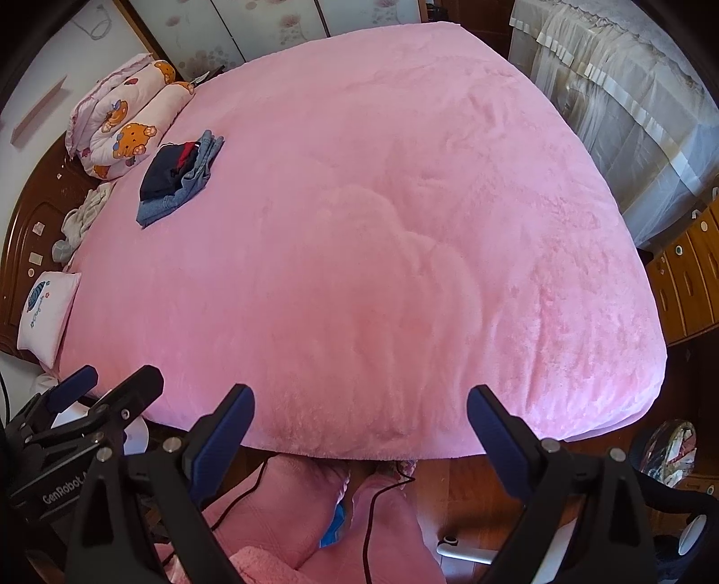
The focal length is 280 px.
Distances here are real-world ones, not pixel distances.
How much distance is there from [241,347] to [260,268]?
0.13m

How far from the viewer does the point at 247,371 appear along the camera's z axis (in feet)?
1.21

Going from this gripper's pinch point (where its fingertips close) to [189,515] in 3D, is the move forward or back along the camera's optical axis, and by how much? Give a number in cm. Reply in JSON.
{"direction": "back", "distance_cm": 8.3}

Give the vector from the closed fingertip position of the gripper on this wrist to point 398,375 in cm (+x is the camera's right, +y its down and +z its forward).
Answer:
(4.4, 4.4, 19.4)

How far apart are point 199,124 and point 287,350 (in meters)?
1.08

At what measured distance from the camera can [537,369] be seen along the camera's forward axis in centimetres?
29.0

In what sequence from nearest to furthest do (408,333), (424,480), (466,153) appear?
(408,333), (466,153), (424,480)

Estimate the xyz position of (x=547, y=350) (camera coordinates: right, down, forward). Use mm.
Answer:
(240, 53, 293)

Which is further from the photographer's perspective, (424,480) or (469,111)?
(424,480)

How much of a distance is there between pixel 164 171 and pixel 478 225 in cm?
74.9

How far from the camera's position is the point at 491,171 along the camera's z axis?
1.315 ft

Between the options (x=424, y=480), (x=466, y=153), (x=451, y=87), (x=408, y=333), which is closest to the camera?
(x=408, y=333)

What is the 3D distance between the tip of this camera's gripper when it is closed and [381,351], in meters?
0.21

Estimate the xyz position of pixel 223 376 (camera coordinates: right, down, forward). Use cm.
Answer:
(-21.1, 10.4, 37.5)

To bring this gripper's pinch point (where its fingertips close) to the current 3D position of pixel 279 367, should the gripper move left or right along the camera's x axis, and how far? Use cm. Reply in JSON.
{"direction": "left", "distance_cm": 11.3}

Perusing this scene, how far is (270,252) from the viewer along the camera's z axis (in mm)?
431

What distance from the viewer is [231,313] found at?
0.41 metres

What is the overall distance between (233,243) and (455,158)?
1.441 ft

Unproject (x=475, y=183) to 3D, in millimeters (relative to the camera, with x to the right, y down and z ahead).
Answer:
(192, -210, 400)

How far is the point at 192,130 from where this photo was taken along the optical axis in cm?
79.0

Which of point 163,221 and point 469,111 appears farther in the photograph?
point 163,221

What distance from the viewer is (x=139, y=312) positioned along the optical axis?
49.0 cm

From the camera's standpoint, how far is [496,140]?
426mm

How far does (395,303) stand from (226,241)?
1.158ft

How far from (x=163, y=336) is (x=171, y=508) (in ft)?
1.71

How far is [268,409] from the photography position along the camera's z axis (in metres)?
0.35

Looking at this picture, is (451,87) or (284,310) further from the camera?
(451,87)
